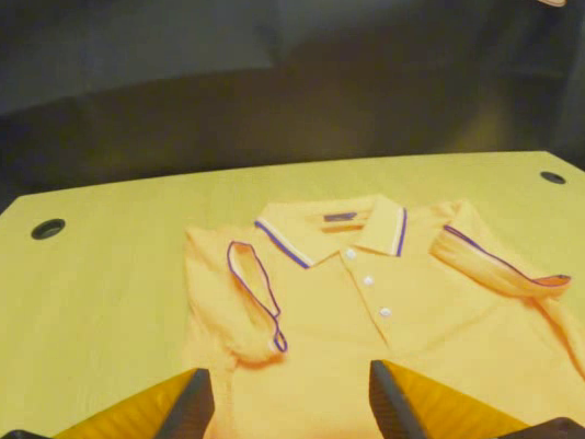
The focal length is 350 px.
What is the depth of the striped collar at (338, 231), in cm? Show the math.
Physical size ≈ 15.8 cm
Edges: (271, 237), (406, 225)
Apparent size = √((406 − 271)² + (237 − 225)²) = 136 px
Distance from the camera = focal length × physical size / apparent size = 350 × 15.8 / 136 = 40.7 cm
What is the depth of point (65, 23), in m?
0.41
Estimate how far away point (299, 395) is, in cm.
21.4
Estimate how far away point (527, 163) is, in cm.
58.3
